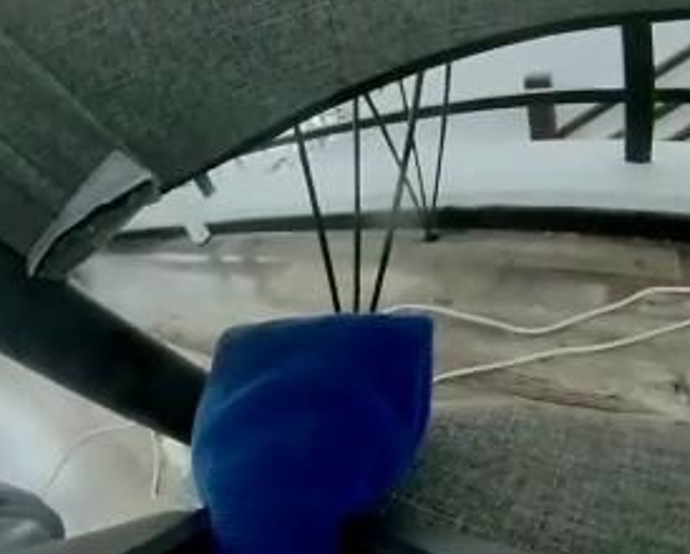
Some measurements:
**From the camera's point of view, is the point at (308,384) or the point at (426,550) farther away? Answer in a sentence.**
Looking at the point at (426,550) and the point at (308,384), the one further back is the point at (308,384).

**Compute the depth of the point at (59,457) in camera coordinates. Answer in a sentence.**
From the viewpoint of this photo, the point at (59,457) is 0.741 meters away.

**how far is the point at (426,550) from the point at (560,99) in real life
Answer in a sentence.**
Measured point to point, the point at (560,99) and the point at (426,550) are 0.942 meters apart.

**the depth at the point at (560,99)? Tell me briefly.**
The depth of the point at (560,99) is 0.767 meters.

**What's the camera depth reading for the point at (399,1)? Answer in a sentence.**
The camera sees the point at (399,1) at a depth of 0.108 meters.

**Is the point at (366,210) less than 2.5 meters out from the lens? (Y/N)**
Y

